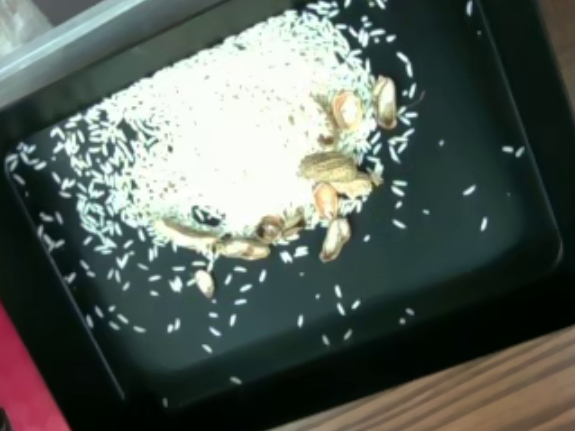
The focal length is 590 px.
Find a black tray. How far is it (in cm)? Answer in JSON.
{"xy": [159, 401], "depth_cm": 32.4}
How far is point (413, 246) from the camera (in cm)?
29.3
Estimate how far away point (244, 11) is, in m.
0.262
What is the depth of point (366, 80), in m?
0.275
